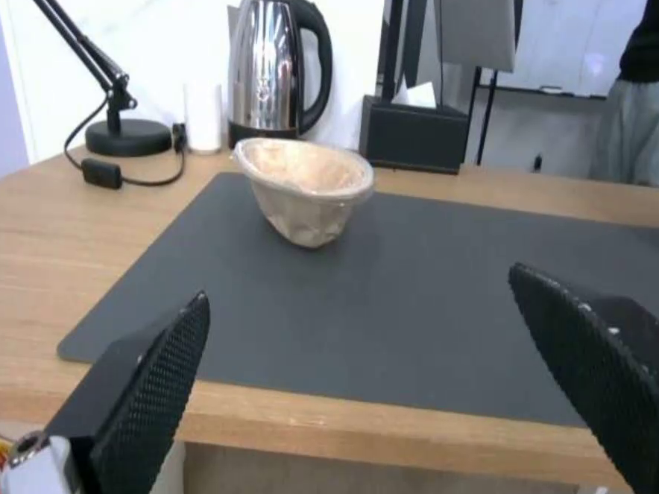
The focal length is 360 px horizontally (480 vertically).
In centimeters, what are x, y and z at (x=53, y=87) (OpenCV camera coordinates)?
(-61.6, -26.7, 80.6)

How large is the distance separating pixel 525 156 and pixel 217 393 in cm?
312.7

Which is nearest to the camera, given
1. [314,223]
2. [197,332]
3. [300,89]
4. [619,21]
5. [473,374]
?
[197,332]

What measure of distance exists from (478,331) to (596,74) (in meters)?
2.943

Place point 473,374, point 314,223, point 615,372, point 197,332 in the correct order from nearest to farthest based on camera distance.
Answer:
point 615,372 → point 197,332 → point 473,374 → point 314,223

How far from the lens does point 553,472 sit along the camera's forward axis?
215 millimetres

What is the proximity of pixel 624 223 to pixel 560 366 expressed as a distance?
665 millimetres

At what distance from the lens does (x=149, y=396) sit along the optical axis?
0.080 metres

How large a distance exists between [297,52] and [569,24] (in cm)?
253.8

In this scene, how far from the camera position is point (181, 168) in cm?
57.7

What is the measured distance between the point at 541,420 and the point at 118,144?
651 millimetres

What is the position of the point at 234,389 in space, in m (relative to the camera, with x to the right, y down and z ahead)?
(-0.059, 0.067, 0.226)

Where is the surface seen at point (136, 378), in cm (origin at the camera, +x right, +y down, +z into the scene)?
(-4.1, 2.1, 7.7)

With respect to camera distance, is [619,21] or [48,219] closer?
[48,219]

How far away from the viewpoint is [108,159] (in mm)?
601

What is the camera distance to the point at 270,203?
378 millimetres

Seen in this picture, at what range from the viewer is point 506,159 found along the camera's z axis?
9.398ft

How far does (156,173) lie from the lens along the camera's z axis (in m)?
0.566

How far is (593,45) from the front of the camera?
2458 mm

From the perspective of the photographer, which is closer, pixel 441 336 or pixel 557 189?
pixel 441 336

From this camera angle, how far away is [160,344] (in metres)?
0.085

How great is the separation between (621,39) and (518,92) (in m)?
0.628

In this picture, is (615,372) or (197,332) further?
(197,332)
